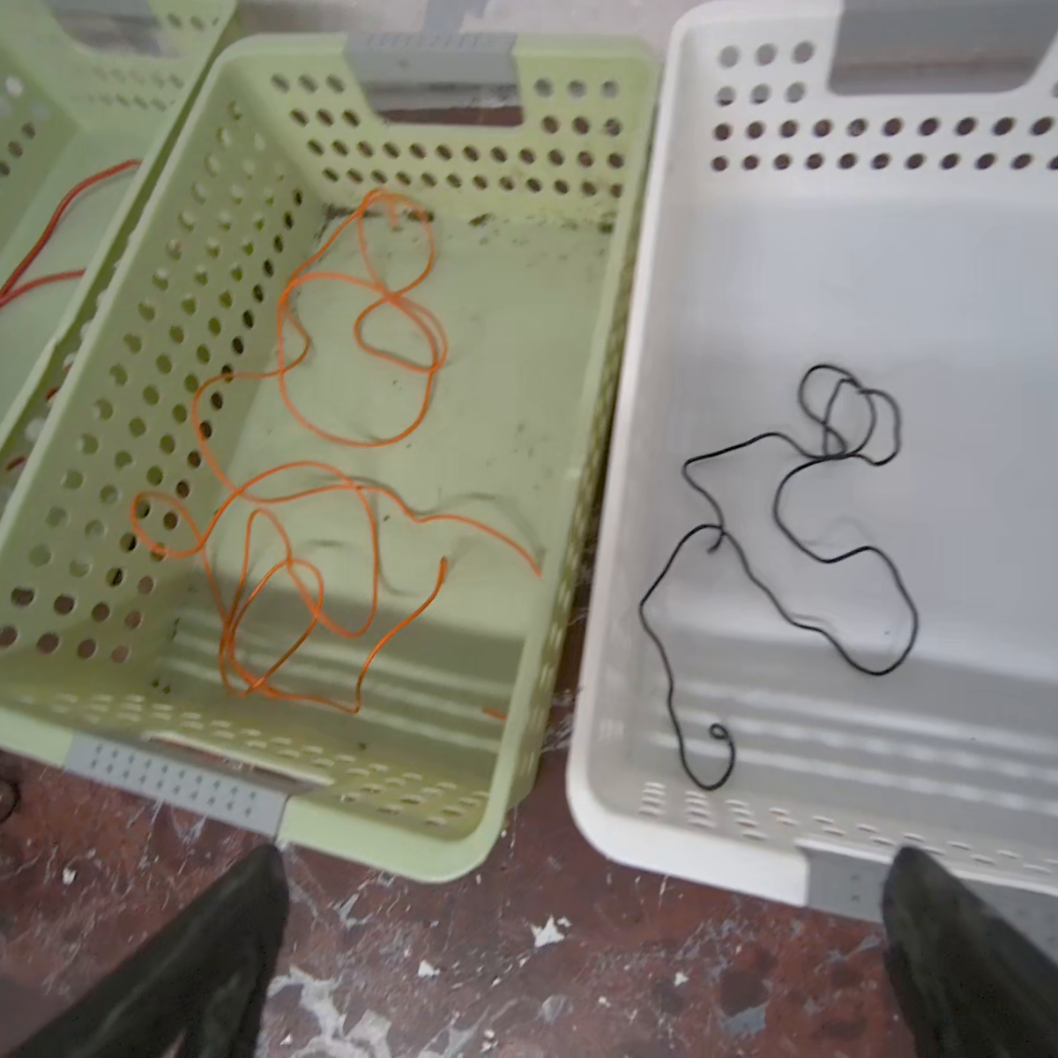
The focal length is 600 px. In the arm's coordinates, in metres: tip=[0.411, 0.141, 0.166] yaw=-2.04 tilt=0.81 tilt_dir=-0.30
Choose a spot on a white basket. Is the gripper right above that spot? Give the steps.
White basket: at (618, 512)
Where the gripper would land: (616, 823)
Error right in the picture ≈ 0.003 m
Error up in the picture ≈ 0.083 m
Picture right, in the arm's axes = (cos(yaw), sin(yaw)) = (cos(-2.04), sin(-2.04)) = (-0.452, -0.892)
Picture up, in the arm's axes = (-sin(yaw), cos(yaw)) = (0.892, -0.452)
Move = error right · picture right + error up · picture up = 0.003 · (-0.452, -0.892) + 0.083 · (0.892, -0.452) = (0.073, -0.040) m
Target = tip + move = (0.411, 0.141) + (0.073, -0.040) = (0.484, 0.101) m
Distance to move = √(0.073² + (-0.040)²) = 0.083 m
Lined up (within 0.02 m)? 0.083 ≥ 0.02, so no
